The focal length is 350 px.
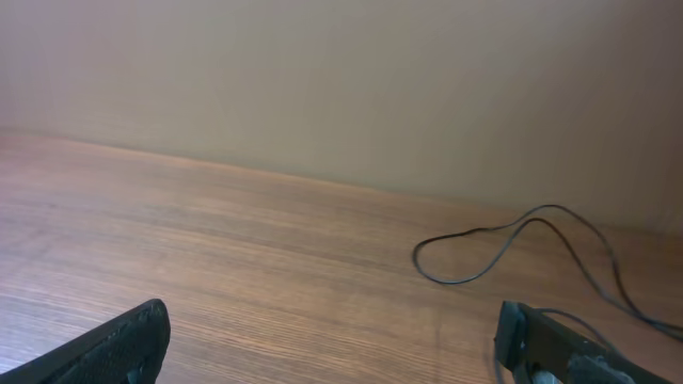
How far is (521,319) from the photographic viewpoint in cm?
8.6

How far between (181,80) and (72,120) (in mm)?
269

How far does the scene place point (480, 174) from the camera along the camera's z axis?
61.2cm

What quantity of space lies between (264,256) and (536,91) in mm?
485

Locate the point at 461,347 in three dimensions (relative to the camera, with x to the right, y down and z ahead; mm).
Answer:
(117, 148, 325)

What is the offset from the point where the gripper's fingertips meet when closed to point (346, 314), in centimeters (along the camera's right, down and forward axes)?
(0.9, 9.0, 25.5)

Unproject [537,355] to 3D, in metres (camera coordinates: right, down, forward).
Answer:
(0.046, 0.038, 0.079)

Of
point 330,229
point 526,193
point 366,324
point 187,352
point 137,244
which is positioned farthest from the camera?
point 526,193

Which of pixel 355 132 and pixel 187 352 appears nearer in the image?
pixel 187 352

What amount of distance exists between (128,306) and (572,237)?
0.616 metres

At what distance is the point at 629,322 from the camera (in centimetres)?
37.9

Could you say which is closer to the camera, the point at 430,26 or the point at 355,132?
the point at 430,26

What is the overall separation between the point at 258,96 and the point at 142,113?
24.2cm

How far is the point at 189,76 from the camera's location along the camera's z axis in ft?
2.037

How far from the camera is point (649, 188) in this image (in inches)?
22.72

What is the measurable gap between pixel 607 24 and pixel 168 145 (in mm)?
766

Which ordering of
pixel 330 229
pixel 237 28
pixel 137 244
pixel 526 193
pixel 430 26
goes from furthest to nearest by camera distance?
pixel 526 193 → pixel 237 28 → pixel 430 26 → pixel 330 229 → pixel 137 244

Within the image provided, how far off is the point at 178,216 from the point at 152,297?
0.162 m

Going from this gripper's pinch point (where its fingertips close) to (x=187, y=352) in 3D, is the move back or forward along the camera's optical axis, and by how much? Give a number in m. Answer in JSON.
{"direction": "forward", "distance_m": 0.196}

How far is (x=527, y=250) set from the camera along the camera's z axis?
0.496m

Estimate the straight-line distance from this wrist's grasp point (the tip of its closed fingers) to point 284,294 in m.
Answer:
0.286

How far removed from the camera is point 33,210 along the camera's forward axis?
1.503 feet

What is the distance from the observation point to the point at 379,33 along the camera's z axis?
1.791 ft

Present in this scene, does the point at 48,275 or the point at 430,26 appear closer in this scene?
the point at 48,275

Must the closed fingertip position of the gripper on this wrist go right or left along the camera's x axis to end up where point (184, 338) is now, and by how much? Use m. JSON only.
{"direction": "left", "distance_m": 0.135}

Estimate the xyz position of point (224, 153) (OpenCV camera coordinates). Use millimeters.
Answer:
(-220, -74, 673)

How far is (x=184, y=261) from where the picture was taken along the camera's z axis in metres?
0.397
